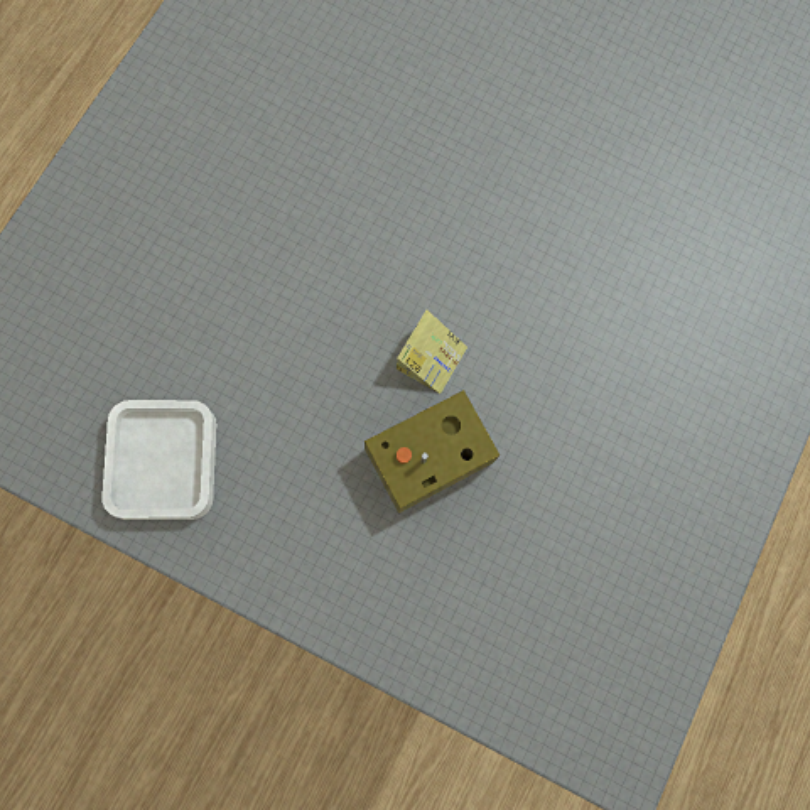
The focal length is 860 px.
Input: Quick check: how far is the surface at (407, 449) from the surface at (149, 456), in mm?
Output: 220 mm
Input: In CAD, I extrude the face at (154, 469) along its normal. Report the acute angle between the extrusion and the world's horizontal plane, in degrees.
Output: 90°
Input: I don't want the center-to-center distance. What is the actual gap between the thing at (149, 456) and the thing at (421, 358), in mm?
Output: 162 mm
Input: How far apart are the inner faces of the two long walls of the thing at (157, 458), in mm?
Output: 72 mm
